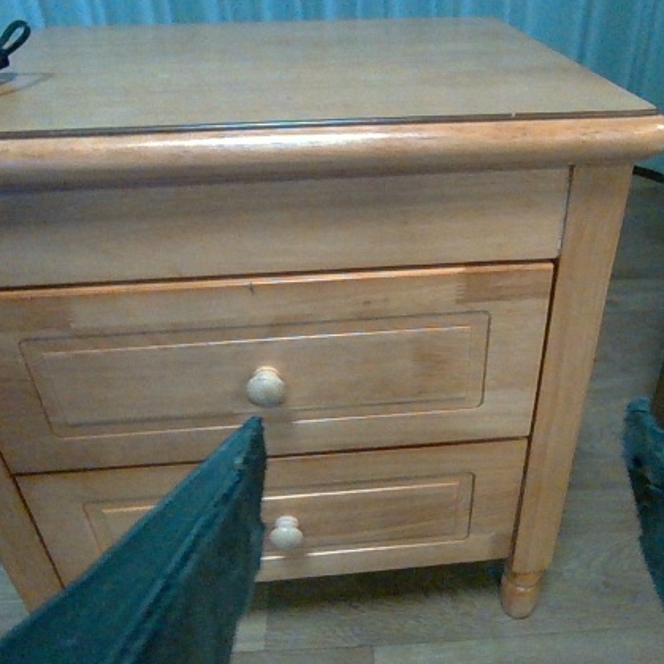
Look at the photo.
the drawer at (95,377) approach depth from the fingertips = 10.1 inches
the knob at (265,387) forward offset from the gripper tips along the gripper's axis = 10.1 inches
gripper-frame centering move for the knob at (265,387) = 3.5 inches left, 7.7 inches down
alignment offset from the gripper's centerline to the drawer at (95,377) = 7.9 inches left, 7.4 inches down
